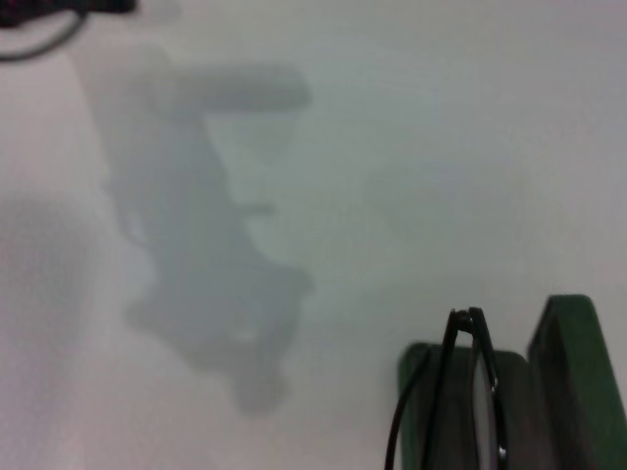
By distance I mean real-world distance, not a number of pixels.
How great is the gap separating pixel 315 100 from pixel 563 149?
0.485 feet

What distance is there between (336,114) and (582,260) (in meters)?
0.156

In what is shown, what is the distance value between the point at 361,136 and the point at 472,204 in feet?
0.238

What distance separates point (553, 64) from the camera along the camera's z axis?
38.7cm

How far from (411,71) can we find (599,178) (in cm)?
12.6

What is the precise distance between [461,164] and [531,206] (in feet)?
0.143

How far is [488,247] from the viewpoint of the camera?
1.016 ft

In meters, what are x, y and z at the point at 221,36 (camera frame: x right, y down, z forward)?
(-0.060, -0.122, 0.363)

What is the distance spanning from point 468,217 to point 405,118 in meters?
0.072

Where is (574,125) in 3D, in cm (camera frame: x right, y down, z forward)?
(15.3, -6.7, 36.1)

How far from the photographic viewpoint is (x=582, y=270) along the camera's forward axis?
12.18 inches

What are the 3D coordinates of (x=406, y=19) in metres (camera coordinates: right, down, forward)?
(0.056, -0.142, 0.390)

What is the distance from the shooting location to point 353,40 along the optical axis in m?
0.375

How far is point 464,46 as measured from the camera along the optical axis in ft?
1.263

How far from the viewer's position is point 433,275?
0.979ft

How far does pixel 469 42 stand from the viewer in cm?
38.7

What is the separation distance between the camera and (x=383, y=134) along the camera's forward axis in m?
0.340

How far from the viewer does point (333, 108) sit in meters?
0.346
